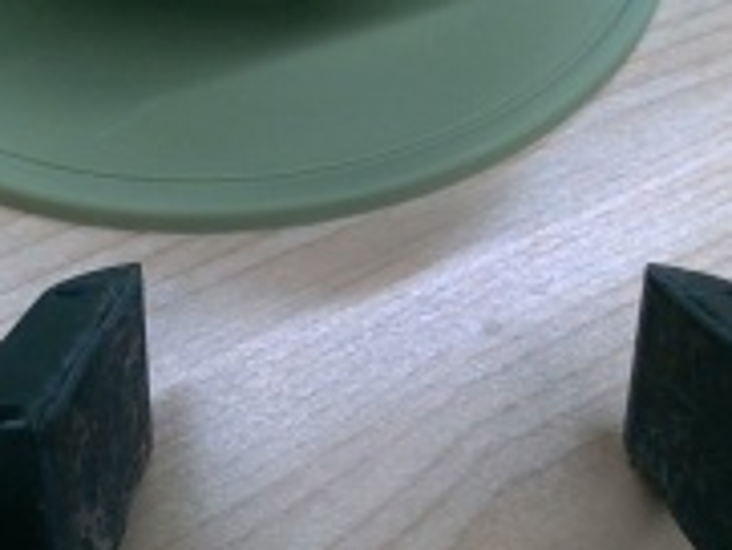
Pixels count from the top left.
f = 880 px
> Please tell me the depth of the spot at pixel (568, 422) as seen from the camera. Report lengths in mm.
110 millimetres
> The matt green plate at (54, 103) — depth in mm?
127 millimetres
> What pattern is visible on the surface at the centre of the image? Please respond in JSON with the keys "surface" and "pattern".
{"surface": "light tabletop", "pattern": "wood grain"}
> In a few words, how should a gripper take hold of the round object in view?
Grasp it gently by the rim.
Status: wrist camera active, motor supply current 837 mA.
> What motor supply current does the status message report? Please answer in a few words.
837 mA
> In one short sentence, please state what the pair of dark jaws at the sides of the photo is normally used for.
They are normally used to grip and hold objects.
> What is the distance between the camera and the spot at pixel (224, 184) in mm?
122 millimetres
